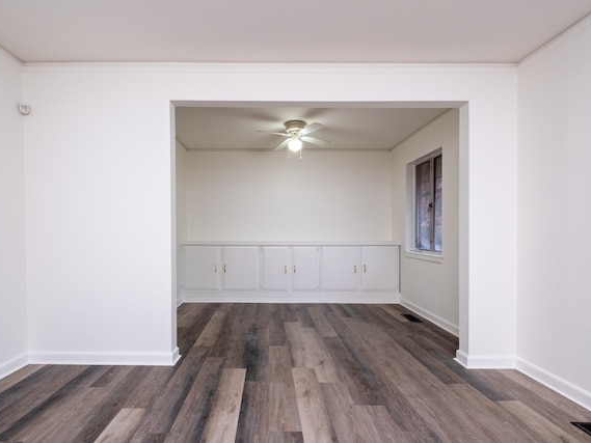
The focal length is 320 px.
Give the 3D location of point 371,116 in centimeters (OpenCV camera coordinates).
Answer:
(89, -123, 376)

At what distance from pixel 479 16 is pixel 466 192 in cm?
130

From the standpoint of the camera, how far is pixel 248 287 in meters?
5.08

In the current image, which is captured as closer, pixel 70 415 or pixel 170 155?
pixel 70 415

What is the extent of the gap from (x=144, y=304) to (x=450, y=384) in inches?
99.7

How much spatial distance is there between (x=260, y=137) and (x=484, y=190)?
3.07 m

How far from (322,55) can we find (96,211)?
7.58ft

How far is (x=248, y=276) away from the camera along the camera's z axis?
509 centimetres

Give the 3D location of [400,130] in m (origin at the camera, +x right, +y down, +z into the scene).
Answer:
(1.43, -1.24, 4.34)

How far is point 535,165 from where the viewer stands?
2497 millimetres

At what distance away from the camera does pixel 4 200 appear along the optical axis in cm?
258

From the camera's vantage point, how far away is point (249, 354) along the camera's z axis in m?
2.99

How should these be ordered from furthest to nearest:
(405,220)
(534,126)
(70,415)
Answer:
(405,220) → (534,126) → (70,415)

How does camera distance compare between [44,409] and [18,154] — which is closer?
[44,409]

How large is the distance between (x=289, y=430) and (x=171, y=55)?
284 centimetres

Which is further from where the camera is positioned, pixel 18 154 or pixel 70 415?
pixel 18 154

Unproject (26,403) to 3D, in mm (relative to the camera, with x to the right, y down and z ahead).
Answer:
(-1791, 1212, 2184)

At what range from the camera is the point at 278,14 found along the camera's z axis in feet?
6.82

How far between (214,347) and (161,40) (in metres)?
2.70

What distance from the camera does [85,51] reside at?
2576mm

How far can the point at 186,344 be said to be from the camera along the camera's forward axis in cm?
324

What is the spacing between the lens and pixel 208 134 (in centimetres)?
455

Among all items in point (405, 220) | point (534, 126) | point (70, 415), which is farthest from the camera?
point (405, 220)
